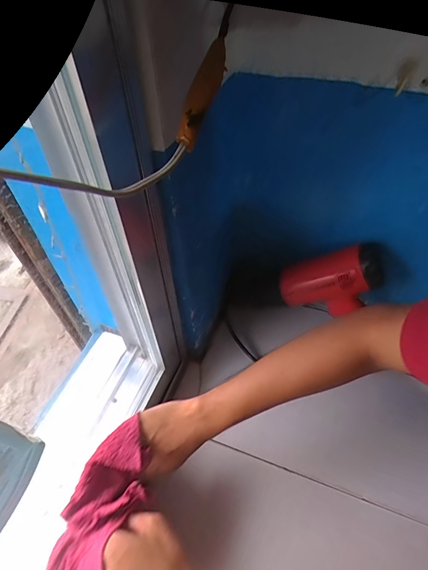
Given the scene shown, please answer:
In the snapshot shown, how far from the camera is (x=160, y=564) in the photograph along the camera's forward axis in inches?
13.26

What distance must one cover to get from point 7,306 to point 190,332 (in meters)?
1.906

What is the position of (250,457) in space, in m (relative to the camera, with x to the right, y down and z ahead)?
(0.055, 0.256, 0.527)

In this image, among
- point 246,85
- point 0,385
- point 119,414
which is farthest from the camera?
point 0,385

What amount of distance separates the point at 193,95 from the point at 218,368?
48.1 cm

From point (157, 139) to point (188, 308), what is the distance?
0.267 meters

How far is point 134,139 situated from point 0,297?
2190mm

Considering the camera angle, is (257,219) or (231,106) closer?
(231,106)

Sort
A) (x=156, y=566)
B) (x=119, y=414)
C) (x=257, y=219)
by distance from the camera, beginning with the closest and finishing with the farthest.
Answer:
(x=156, y=566) < (x=119, y=414) < (x=257, y=219)

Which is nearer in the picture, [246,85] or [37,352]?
[246,85]

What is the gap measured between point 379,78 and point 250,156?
0.219 metres

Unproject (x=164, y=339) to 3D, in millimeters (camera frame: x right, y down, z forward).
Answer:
(-69, 76, 497)

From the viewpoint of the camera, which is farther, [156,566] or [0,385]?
[0,385]

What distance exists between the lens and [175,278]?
0.473 m

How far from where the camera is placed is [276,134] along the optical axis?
1.733ft

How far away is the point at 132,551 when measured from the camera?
13.62 inches

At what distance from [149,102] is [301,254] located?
1.383 ft

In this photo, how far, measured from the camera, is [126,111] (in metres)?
0.277

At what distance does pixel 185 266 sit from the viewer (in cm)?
45.9

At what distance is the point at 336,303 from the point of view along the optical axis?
22.62 inches

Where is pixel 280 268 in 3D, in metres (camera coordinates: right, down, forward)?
(0.124, -0.030, 0.666)

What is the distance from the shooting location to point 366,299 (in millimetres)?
678

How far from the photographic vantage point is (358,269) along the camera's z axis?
527mm
